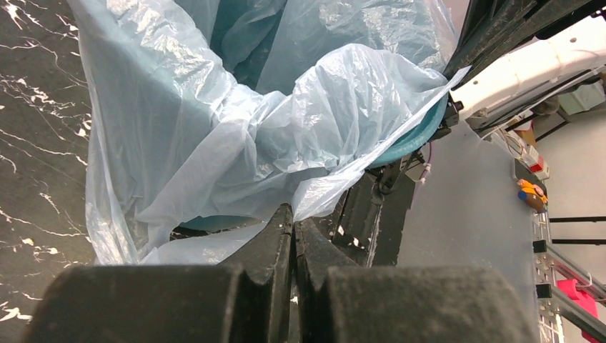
The spot at pixel [507, 120] — depth?
(A) 104.0 cm
(B) 52.3 cm
(C) 146.6 cm
(D) 73.8 cm
(D) 73.8 cm
Which of the spot at pixel [581, 209] and the spot at pixel [37, 187] is at the greater distance from the camera?
(A) the spot at pixel [37, 187]
(B) the spot at pixel [581, 209]
(B) the spot at pixel [581, 209]
Can you tell if the spot at pixel [283, 126] is closer to the camera than the spot at pixel [462, 157]?
(A) No
(B) Yes
(B) Yes
What distance separates the spot at pixel [189, 78] from the camera?
(A) 7.4 cm
(B) 13.6 cm
(B) 13.6 cm
